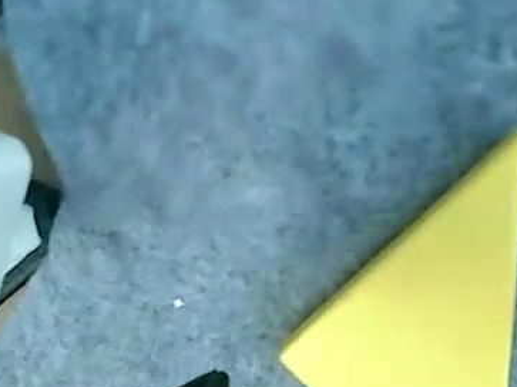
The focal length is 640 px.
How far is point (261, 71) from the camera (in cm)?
12.8
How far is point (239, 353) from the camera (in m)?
0.149
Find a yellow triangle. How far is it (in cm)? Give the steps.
Pixel: (406, 354)
Edges: (301, 327), (511, 345)
Apparent size = sqrt((511 - 301)^2 + (345 - 327)^2) = 211 px
True size: about 4.4 cm
Depth = focal length * true size / apparent size = 640 * 4.4 / 211 = 13.3 cm
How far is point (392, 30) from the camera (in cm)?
12.1
